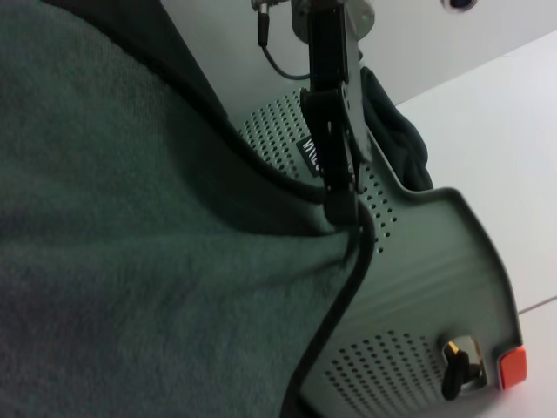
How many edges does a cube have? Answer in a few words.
Twelve edges
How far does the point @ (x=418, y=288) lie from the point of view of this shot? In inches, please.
Roughly 16 inches.
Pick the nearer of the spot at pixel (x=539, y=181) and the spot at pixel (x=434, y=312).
The spot at pixel (x=434, y=312).
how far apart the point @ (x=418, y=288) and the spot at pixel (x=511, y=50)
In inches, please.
Roughly 21 inches.
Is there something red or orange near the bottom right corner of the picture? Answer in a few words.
Yes, there is.
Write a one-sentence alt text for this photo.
A dark-edged green cloth hangs beside a grey-green panel dotted with small holes, with a black gripper-like device at the top.
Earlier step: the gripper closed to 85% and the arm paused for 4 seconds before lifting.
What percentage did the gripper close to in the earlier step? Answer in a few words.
85%
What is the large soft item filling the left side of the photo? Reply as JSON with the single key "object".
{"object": "dark green cloth"}
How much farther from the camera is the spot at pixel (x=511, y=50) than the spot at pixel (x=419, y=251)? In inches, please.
Roughly 15 inches.
